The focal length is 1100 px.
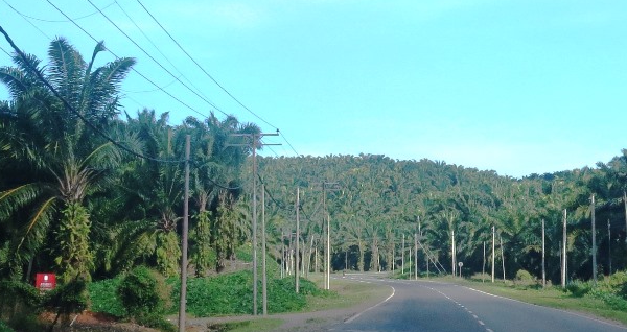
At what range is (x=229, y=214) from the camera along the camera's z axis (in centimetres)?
6922

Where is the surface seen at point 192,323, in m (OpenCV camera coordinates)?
(-5.50, 7.17, 51.23)

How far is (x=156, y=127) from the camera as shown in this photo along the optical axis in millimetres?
55168

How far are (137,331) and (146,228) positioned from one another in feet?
44.9

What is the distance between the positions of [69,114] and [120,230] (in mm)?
17302

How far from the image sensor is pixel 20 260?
45128 millimetres

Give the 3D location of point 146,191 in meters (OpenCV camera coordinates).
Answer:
(-8.12, 1.22, 54.32)

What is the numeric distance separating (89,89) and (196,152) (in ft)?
65.3

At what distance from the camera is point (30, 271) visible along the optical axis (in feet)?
166

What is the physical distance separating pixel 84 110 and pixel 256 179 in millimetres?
15471

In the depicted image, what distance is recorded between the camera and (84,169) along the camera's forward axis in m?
40.1

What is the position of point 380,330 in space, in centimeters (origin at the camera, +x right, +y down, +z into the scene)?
(218, 524, 3548)

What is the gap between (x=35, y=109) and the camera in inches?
1520

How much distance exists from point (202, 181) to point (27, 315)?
2755cm

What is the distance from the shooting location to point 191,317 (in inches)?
2262

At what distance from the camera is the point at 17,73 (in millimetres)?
37447

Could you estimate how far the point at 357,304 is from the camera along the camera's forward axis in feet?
215
